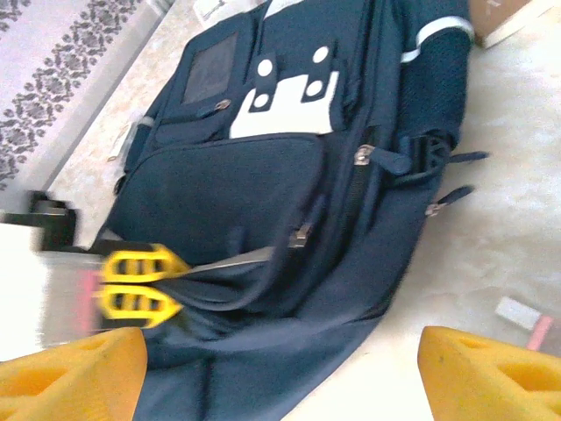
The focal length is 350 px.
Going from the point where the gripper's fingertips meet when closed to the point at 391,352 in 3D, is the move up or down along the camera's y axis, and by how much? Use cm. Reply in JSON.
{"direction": "down", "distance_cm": 5.4}

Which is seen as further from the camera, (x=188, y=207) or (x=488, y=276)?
(x=188, y=207)

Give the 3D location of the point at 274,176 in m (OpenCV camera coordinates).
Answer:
(-0.004, -0.027, 0.250)

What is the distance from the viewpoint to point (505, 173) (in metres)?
0.24

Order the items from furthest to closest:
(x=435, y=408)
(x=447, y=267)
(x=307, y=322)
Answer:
(x=447, y=267) > (x=307, y=322) > (x=435, y=408)

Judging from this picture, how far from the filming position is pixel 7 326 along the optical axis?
137 millimetres

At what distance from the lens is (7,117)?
605mm

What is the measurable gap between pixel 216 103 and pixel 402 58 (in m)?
0.20

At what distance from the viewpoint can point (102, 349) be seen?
0.08 metres

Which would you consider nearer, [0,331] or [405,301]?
[0,331]

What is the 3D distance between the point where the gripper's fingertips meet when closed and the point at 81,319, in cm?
10.1

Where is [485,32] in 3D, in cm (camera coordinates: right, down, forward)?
(17.2, -15.2, 28.6)

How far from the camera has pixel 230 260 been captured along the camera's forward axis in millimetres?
222

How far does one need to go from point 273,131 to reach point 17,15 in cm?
60.4

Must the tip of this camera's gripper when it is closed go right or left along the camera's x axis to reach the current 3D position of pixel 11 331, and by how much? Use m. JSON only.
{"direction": "left", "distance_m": 0.108}

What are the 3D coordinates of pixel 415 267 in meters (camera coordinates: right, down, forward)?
(0.093, 0.037, 0.238)

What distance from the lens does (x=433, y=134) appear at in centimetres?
22.0

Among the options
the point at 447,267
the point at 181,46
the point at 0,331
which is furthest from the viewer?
the point at 181,46

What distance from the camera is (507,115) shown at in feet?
0.83

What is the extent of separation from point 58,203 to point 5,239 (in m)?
0.05

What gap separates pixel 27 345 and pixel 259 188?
0.528ft

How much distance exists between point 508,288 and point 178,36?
66.0 centimetres

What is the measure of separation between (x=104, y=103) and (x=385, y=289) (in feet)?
2.33

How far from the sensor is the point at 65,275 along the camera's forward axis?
0.459 feet

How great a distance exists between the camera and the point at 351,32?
28.8cm

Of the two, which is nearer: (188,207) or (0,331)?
(0,331)

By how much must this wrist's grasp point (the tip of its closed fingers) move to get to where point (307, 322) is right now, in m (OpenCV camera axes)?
(0.014, 0.023, 0.094)
